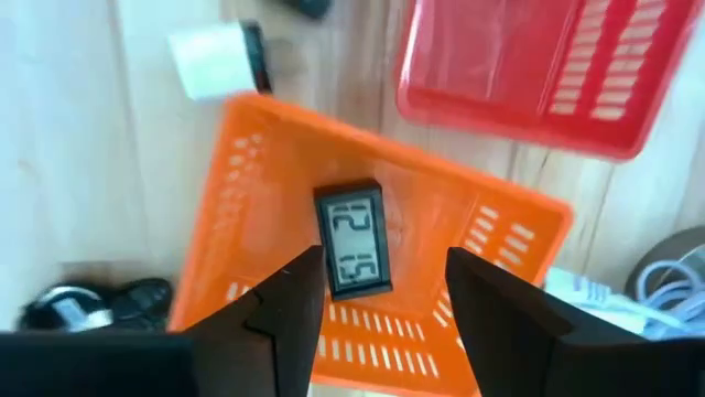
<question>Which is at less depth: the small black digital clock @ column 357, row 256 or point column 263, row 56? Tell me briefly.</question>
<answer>Point column 263, row 56.</answer>
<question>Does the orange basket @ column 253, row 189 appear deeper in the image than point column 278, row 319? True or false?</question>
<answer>true</answer>
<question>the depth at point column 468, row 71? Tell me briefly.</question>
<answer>It's 18.6 cm away.</answer>
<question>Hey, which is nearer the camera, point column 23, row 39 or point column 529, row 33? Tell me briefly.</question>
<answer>The closer one is point column 23, row 39.</answer>
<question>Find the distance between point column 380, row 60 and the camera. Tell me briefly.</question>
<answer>Maybe 18.0 cm.</answer>
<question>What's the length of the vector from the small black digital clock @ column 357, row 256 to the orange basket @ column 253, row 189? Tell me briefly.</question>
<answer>Looks like 6.4 cm.</answer>
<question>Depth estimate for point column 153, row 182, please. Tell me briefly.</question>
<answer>Close to 17.8 cm.</answer>
